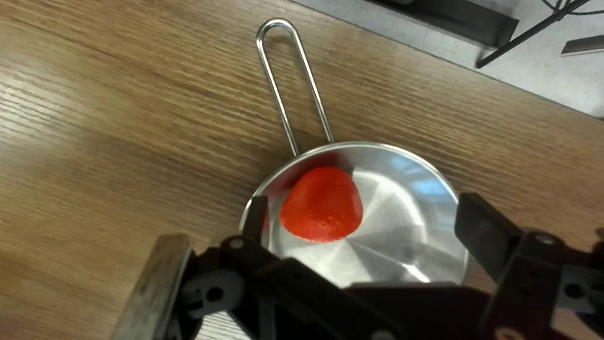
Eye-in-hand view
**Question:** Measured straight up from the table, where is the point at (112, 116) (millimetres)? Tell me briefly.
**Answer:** It's 0 millimeters up.

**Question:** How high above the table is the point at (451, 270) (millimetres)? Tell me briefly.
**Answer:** Its height is 20 millimeters.

